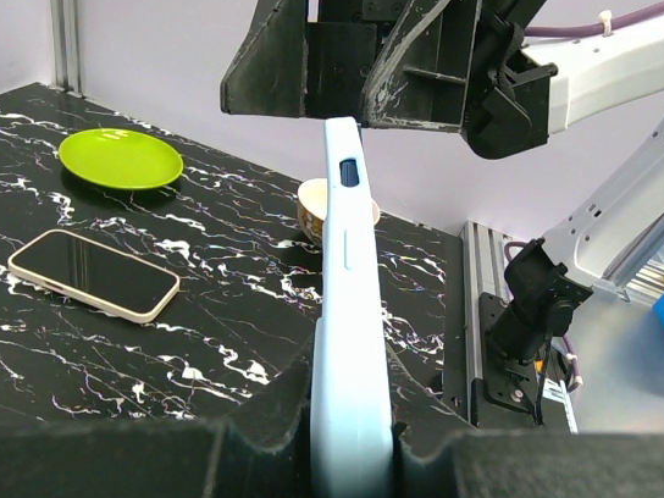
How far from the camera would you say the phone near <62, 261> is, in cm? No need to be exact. Roughly 48 centimetres from the viewpoint.
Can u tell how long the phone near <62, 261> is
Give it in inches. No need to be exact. I'd put the phone near <62, 261> at 6 inches.
